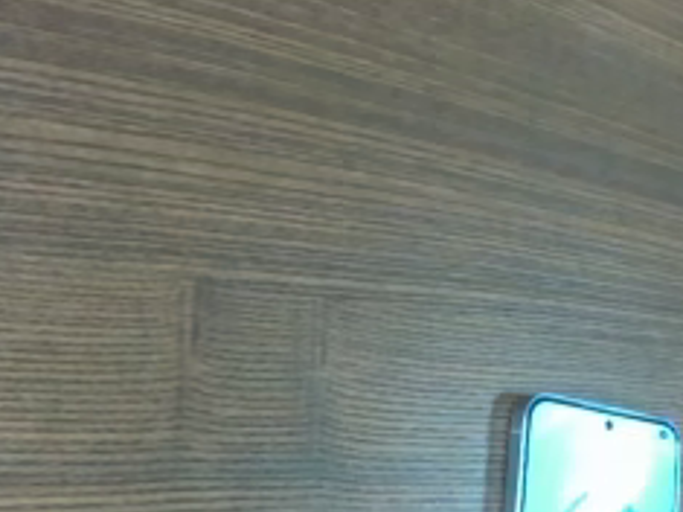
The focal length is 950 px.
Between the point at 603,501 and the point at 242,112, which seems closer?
the point at 242,112

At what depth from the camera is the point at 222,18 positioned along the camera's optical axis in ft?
0.830

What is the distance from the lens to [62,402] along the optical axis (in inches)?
8.36

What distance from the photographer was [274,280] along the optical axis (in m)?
0.246

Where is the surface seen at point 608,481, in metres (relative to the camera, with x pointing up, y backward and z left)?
(-0.070, -0.282, -0.083)

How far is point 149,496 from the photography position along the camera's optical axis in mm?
218

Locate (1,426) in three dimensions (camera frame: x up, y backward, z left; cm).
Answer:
(-3.6, -20.5, 7.2)

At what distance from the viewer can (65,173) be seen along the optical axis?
22.4 cm

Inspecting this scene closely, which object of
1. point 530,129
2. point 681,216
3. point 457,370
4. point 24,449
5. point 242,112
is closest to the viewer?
point 24,449

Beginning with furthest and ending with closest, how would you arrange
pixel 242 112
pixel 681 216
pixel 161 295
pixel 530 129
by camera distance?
1. pixel 681 216
2. pixel 530 129
3. pixel 242 112
4. pixel 161 295

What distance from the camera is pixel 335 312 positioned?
25.3 centimetres

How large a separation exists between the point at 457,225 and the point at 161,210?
0.091 metres

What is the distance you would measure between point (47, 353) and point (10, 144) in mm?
47

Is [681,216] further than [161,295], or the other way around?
[681,216]

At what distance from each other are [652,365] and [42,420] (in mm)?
202

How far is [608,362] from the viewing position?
0.305 metres

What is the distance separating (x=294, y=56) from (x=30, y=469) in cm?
12.6

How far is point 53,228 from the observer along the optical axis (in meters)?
0.219

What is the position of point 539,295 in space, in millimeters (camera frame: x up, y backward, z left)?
(-12, -294, -63)

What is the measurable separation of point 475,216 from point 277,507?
0.352ft

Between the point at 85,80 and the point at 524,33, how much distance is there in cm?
14.7

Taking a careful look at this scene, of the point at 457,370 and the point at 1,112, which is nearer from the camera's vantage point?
the point at 1,112

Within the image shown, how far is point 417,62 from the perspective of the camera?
285 mm
